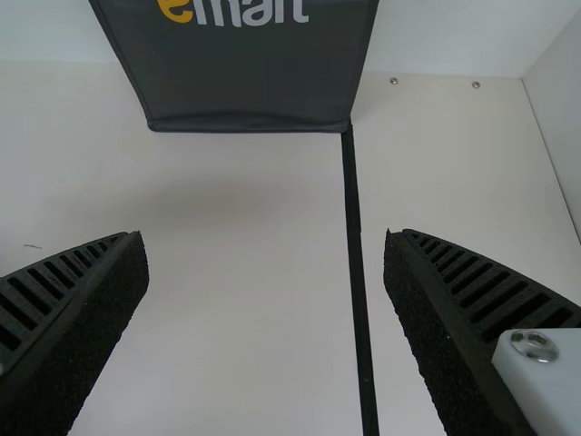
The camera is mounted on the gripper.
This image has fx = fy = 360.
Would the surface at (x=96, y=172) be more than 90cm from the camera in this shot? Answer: No
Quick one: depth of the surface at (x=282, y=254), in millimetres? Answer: Around 454mm.
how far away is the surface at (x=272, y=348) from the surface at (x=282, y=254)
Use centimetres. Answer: roughly 11.3cm
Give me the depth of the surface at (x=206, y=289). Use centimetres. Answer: Around 43.1cm.
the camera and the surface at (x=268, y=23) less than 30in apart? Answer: Yes
